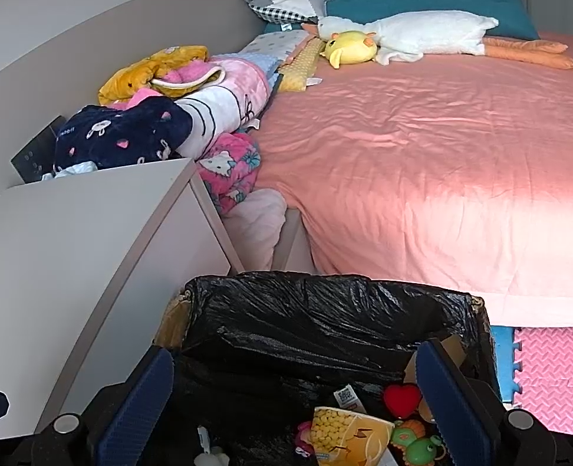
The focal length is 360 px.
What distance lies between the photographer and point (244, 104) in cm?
91.2

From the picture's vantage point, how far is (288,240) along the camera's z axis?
2.476 ft

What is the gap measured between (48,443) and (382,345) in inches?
13.75

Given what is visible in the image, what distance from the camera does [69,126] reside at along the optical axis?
62.9 cm

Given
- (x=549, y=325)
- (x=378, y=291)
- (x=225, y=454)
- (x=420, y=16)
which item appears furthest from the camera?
(x=420, y=16)

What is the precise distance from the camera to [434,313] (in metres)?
0.298

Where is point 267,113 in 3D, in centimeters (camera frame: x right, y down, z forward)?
(-6.0, -36.8, 106.9)

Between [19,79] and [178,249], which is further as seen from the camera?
[19,79]

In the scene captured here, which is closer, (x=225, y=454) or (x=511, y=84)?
(x=225, y=454)

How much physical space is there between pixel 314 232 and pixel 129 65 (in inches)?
27.65

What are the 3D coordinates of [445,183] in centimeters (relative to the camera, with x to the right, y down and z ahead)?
(33.6, -10.9, 70.7)

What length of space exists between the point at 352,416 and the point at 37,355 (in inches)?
13.71

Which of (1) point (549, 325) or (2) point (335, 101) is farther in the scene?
(2) point (335, 101)

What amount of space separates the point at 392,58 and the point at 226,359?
1.252 meters

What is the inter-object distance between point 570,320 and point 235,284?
3.056 ft

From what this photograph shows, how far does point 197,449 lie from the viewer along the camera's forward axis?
1.242 ft

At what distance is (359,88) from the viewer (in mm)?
1098

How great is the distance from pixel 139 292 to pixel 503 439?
32.7 centimetres

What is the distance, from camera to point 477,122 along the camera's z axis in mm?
835

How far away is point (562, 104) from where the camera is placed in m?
0.819

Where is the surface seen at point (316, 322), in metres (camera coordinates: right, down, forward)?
(0.030, 0.090, 0.357)

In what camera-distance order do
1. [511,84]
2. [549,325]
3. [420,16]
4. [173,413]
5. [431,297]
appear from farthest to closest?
1. [420,16]
2. [511,84]
3. [549,325]
4. [173,413]
5. [431,297]

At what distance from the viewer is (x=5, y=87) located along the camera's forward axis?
0.534 metres
